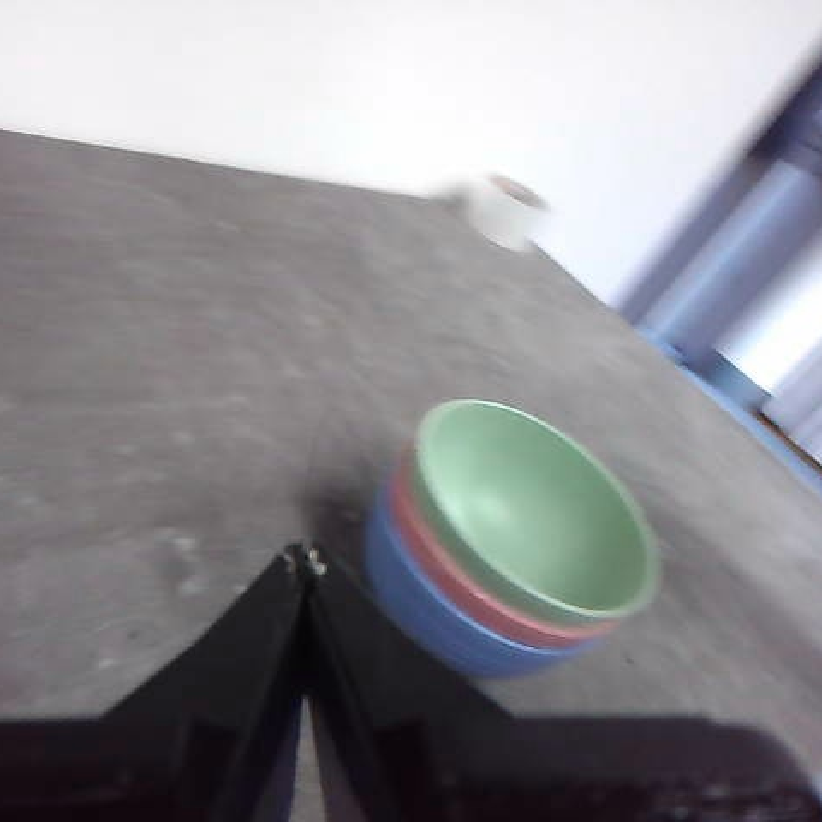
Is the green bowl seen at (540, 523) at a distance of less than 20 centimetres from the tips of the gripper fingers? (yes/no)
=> no
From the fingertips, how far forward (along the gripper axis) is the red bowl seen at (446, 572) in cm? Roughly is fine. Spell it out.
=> twenty-two centimetres
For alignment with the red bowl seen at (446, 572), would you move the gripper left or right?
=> right
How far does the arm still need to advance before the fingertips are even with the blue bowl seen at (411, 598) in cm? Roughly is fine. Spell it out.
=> twenty-three centimetres
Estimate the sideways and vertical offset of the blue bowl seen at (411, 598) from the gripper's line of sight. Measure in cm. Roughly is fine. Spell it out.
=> right six centimetres; down sixteen centimetres
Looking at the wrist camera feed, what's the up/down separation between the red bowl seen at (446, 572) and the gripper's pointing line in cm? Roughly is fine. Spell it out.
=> down fourteen centimetres
